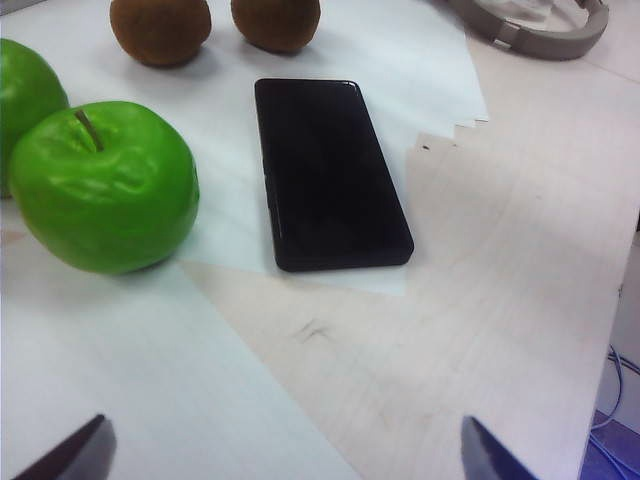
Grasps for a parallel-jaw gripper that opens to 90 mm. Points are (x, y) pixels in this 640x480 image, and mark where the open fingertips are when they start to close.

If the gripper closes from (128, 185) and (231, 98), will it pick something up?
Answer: No

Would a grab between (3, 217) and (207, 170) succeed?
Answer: Yes

